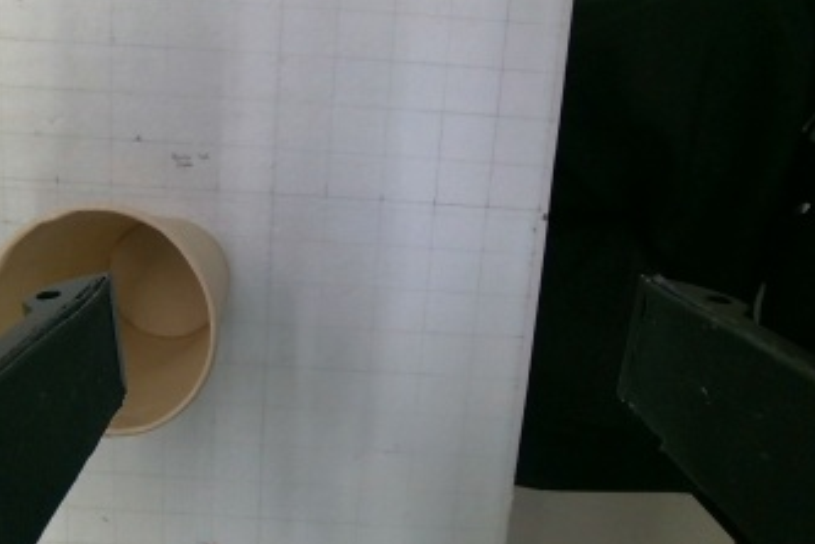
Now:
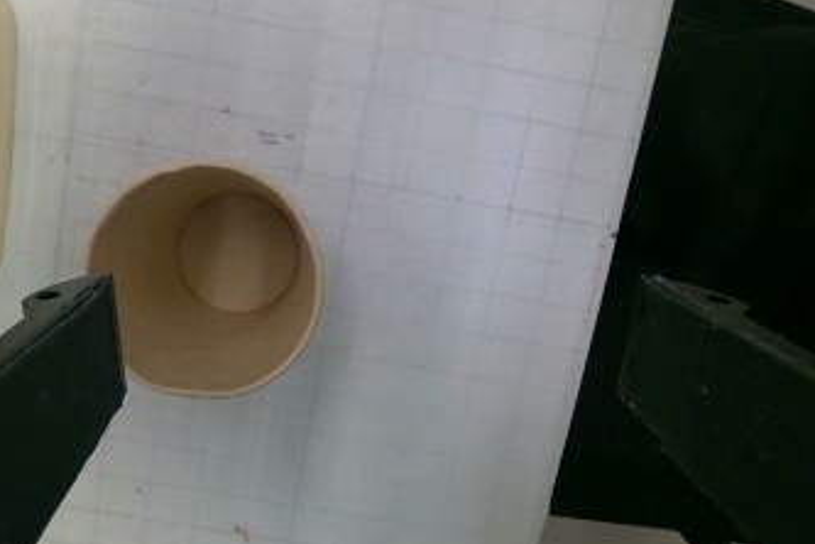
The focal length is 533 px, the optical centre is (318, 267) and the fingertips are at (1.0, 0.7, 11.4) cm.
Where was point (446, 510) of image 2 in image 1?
[410, 508]
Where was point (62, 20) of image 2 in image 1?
out of view
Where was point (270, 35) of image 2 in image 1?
[171, 58]
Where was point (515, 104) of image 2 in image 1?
[426, 97]
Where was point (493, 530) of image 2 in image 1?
[459, 522]
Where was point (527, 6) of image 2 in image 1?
out of view
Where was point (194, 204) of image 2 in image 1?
[115, 236]
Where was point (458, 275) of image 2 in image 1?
[392, 275]
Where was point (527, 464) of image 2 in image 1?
[485, 454]
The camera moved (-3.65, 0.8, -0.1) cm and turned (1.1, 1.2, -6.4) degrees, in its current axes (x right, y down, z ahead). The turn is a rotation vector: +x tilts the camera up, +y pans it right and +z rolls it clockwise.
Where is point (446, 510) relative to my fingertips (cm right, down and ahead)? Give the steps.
In image 1: (410, 508)
Lens distortion: small
Corrected for the turn = (410, 508) rotated by (-1.1, -1.2, 6.4) degrees = (371, 528)
Parallax in x = 371 - 446 = -75 px
Pixels from centre = 371 - 318 = 53 px
Depth = (focal length * move right - pixels from centre * move ahead) / parallax = (533 * (-3.65) - 53 * (-0.1)) / (-75) = (-1945.45 - (-5.3)) / (-75) = -1940.15 / (-75) = 25.9 cm
Right of the camera = (x - centre x) * depth / focal length = (446 - 318) * 25.9 / 533 = 6.2 cm
Down from the camera = (y - centre y) * depth / focal length = (510 - 267) * 25.9 / 533 = 11.8 cm
Offset = (right, down, depth) - fingertips = (6.2, 11.8, 25.9) - (1.0, 0.7, 11.4) = (5.2, 11.1, 14.5) cm
Would the fingertips close on that exact spot? no
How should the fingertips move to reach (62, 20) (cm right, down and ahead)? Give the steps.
In image 1: out of view, so can't triangulate
Depth: about 22.3 cm
Right of the camera = (x - centre x) * depth / focal length = (62 - 318) * 22.3 / 533 = -10.7 cm
Down from the camera = (y - centre y) * depth / focal length = (20 - 267) * 22.3 / 533 = -10.3 cm
Offset = (right, down, depth) - fingertips = (-10.7, -10.3, 22.3) - (1.0, 0.7, 11.4) = (-11.7, -11.0, 10.9) cm
Would the fingertips close on that exact spot? no
